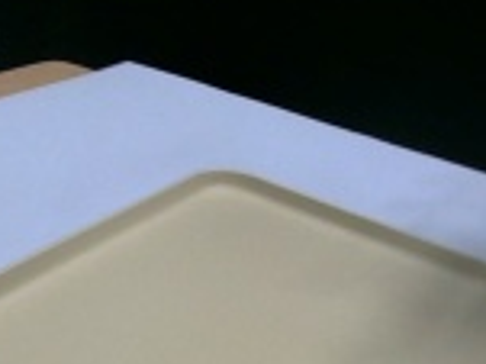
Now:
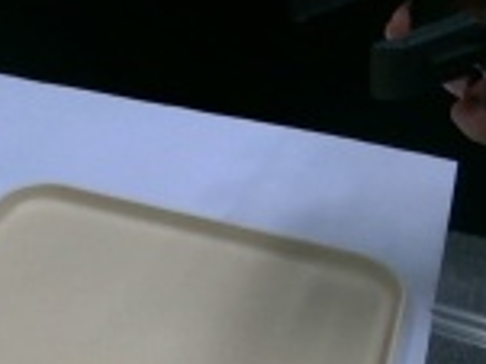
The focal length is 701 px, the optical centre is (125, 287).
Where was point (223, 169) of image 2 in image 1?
[405, 192]
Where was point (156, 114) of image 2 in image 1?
[336, 135]
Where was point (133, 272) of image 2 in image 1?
[310, 260]
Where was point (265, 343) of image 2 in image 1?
[447, 348]
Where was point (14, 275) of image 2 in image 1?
[191, 240]
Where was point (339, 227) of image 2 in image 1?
out of view
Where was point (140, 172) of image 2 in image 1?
[319, 179]
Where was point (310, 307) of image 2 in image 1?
out of view
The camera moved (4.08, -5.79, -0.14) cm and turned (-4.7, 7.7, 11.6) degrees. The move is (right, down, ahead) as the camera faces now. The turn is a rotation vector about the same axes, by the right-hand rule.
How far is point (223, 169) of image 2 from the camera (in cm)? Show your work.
Match in image 1: (405, 192)
Lens distortion: small
Corrected for the turn = (405, 192) rotated by (4.7, -7.7, -11.6) degrees = (276, 94)
Shift in y = 94 - 169 = -75 px
Pixels from centre = 94 - 287 = -193 px
Depth = (focal length * move down - pixels from centre * move ahead) / shift = (701 * (-5.79) - (-193) * (-0.14)) / (-75) = (-4058.79 - 27.02) / (-75) = -4085.81 / (-75) = 54.5 cm
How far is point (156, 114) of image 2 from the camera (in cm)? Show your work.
Match in image 1: (336, 135)
Lens distortion: small
Corrected for the turn = (336, 135) rotated by (4.7, -7.7, -11.6) degrees = (201, 49)
Shift in y = 49 - 114 = -65 px
Pixels from centre = 49 - 287 = -238 px
Depth = (focal length * move down - pixels from centre * move ahead) / shift = (701 * (-5.79) - (-238) * (-0.14)) / (-65) = (-4058.79 - 33.32) / (-65) = -4092.11 / (-65) = 63.0 cm
